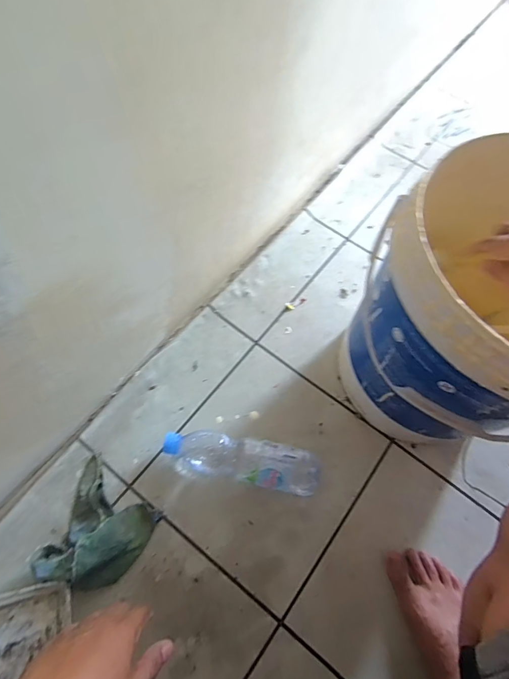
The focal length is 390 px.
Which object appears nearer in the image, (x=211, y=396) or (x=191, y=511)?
(x=191, y=511)

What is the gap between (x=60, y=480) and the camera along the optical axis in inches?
23.71

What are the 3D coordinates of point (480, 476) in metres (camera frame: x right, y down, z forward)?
(0.378, 0.228, 0.657)

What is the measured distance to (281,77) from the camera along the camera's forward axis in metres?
0.523

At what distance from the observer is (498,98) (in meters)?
1.415

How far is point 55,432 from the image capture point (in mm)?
587

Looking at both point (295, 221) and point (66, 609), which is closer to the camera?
point (66, 609)

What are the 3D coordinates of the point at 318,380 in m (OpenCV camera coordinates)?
(0.115, 0.074, 0.704)

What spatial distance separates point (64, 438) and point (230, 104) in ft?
1.756

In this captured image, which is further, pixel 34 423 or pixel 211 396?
pixel 211 396

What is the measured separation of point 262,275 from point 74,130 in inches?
18.98

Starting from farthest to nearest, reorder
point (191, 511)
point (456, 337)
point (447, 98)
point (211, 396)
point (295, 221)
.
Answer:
point (447, 98)
point (295, 221)
point (211, 396)
point (191, 511)
point (456, 337)

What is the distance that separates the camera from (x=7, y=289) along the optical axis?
352mm

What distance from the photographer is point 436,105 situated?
1.080 m

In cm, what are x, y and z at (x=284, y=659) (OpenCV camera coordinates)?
(4.1, 43.8, 54.3)

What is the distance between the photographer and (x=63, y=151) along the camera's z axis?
333 mm

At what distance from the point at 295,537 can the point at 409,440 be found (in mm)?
250

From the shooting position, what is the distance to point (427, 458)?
0.662m

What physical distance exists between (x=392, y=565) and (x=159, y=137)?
650 mm

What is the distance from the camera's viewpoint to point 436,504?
63.8 centimetres

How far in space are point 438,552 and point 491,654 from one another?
0.372 meters

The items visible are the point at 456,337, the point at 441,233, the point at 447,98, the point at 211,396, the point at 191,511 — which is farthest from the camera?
the point at 447,98

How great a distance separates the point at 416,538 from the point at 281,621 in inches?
9.36
